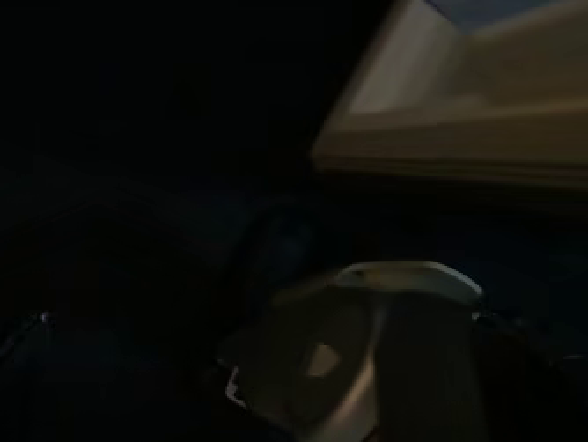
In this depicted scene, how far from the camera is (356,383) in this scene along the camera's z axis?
287 mm

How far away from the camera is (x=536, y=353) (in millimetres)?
93

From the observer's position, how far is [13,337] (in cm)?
8.9

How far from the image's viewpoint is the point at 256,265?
0.630m

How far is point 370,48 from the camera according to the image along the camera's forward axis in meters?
0.603

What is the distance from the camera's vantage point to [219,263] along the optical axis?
622mm

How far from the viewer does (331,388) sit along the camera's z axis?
302mm
